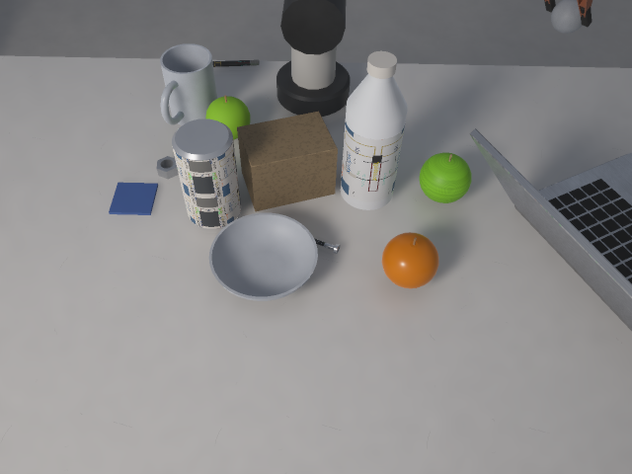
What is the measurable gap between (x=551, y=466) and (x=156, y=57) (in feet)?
6.050

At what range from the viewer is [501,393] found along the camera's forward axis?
0.598m

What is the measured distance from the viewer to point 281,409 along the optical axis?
584mm

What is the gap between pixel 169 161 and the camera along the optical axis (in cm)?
78.2

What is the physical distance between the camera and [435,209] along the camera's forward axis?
0.751 metres

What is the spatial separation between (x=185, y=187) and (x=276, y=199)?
118 mm

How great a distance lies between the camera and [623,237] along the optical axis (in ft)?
2.333

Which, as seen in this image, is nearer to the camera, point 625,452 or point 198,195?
point 625,452

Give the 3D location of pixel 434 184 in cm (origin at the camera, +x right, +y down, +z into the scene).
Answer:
(14.3, -6.4, 72.1)

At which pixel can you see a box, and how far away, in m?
[287, 160], 0.692 m

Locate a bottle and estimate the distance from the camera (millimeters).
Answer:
[373, 135], 654 millimeters

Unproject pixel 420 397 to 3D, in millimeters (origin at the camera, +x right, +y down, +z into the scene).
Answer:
(103, 159, 594)

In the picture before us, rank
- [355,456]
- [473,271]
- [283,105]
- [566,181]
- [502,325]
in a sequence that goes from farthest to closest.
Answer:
[283,105] → [566,181] → [473,271] → [502,325] → [355,456]

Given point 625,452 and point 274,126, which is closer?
point 625,452

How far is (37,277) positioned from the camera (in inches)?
26.61

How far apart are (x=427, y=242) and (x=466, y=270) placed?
7.7cm

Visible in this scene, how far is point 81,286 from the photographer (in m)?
0.669

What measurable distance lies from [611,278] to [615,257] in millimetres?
223

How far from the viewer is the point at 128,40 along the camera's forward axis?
81.97 inches
